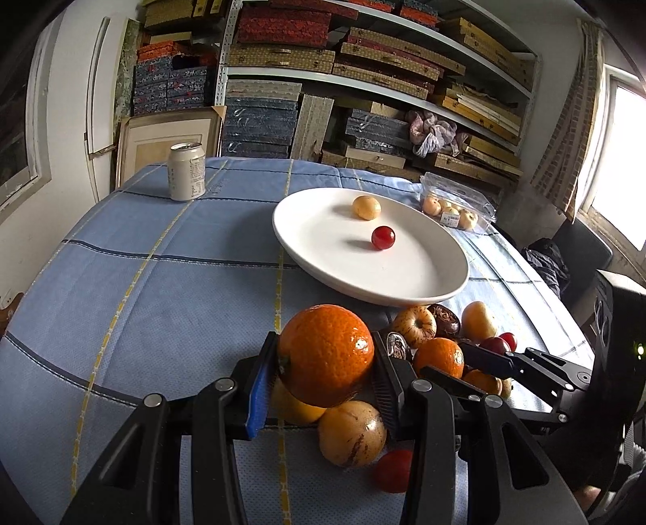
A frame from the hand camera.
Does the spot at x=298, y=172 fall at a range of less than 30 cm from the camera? no
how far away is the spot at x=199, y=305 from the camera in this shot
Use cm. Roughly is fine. 20 cm or so.
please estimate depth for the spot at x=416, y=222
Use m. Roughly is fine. It's roughly 0.38 m from the lens.
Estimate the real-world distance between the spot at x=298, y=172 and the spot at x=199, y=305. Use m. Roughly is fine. approx 0.41 m
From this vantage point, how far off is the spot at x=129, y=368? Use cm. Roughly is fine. Looks like 14 cm.
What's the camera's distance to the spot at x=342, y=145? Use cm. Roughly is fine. Approximately 126 cm.
